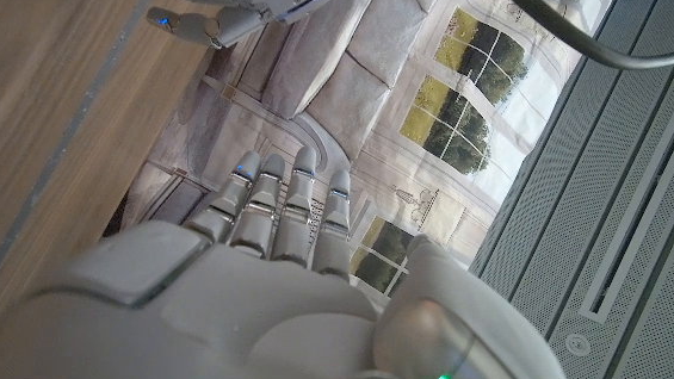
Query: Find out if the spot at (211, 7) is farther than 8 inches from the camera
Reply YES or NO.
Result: YES
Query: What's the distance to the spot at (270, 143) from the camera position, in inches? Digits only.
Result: 22.8
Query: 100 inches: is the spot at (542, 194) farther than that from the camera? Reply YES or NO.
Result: NO
